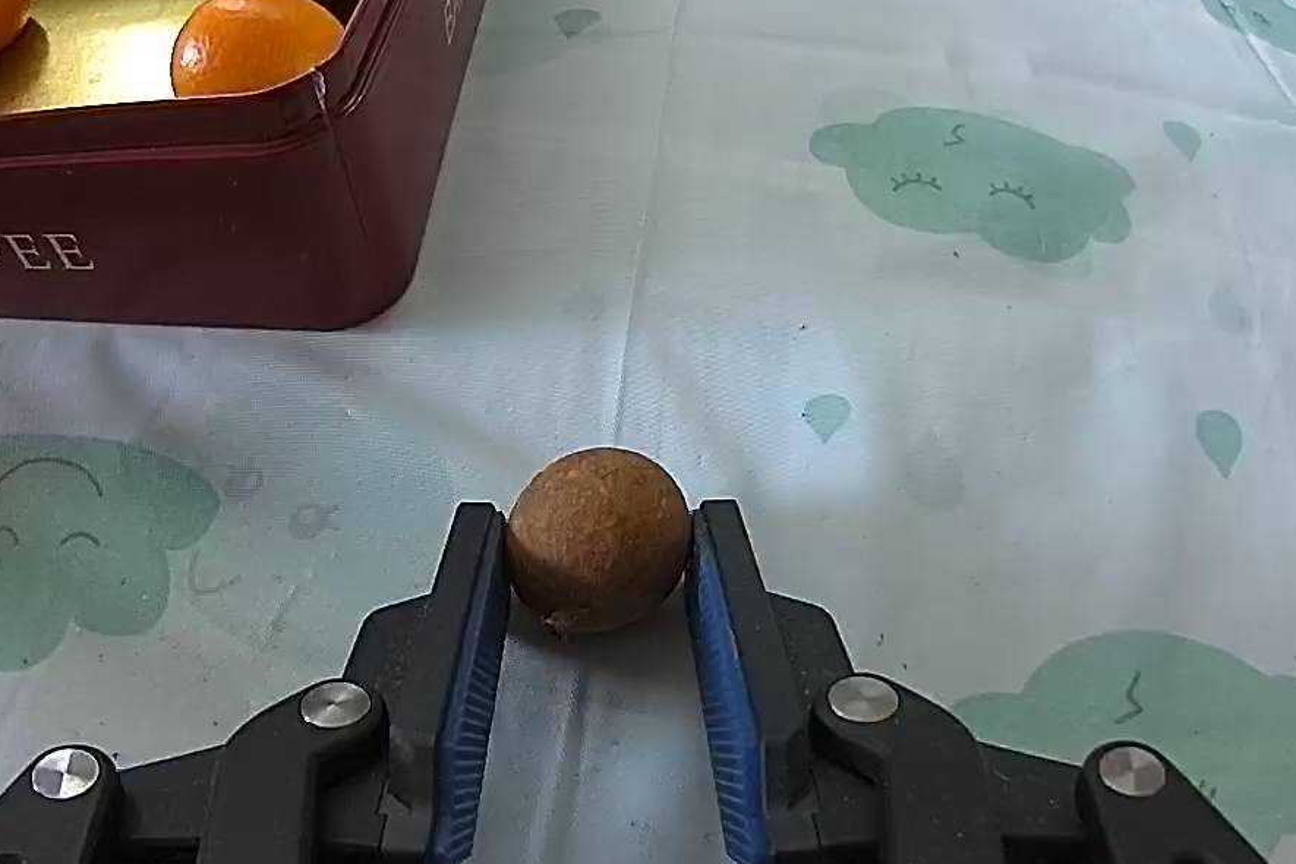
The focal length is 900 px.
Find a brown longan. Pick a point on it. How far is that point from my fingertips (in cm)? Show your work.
Where the fingertips would meet: pixel (606, 552), depth ~ 12.9 cm
Brown longan: pixel (599, 544), depth ~ 10.8 cm
Ahead = object depth - fingertip depth = 10.8 - 12.9 = -2.1 cm
Right of the fingertips ~ -0.1 cm
Down from the fingertips ~ -0.7 cm
Straight-line distance = sqrt(ahead**2 + right**2 + down**2) = sqrt((-2.1)**2 + (-0.1)**2 + (-0.7)**2) = 2.2 cm
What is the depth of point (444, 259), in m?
0.167
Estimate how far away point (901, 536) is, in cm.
12.9
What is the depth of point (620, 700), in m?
0.115
